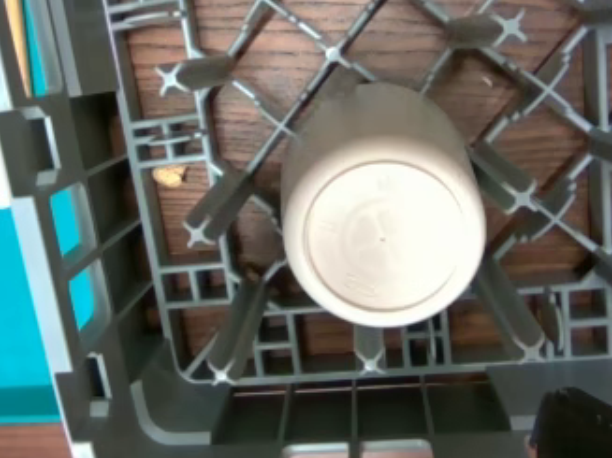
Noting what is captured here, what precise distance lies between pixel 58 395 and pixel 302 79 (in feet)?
0.55

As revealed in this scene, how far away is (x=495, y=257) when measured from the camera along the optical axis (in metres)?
0.28

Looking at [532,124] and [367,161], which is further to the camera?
[532,124]

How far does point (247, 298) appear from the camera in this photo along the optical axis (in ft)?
0.88

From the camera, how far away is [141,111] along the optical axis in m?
0.28

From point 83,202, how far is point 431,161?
0.14 meters

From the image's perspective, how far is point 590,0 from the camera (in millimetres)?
244

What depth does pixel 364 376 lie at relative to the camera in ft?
1.00

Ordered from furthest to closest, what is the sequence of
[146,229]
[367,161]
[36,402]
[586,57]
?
1. [36,402]
2. [146,229]
3. [586,57]
4. [367,161]

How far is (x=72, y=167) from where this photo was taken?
0.730 feet

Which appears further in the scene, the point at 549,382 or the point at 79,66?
the point at 549,382

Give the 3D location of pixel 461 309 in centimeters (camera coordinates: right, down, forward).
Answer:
(7.2, 3.8, 29.7)

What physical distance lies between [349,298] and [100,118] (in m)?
0.15

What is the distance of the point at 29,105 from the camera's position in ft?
0.65

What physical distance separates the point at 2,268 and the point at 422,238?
0.793 ft

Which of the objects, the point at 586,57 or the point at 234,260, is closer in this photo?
the point at 586,57

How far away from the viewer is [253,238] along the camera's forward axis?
29.9 cm

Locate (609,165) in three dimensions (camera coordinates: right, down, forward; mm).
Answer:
(128, -27, 269)

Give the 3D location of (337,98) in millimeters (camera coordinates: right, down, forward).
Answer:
(12, -49, 228)

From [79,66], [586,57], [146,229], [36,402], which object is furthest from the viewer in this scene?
[36,402]

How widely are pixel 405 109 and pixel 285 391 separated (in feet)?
0.56

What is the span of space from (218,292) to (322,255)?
0.13 m

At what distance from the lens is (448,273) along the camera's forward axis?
177mm
